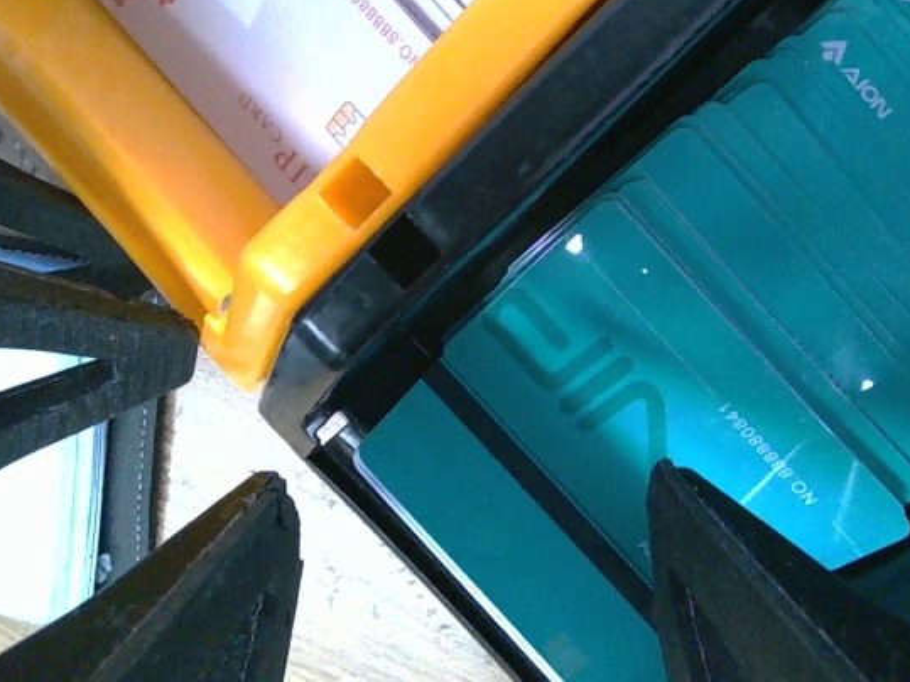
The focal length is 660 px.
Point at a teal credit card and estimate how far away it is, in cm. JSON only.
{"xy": [461, 503], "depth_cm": 12.9}
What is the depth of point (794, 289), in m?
0.13
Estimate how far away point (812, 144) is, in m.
0.12
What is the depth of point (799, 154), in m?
0.13
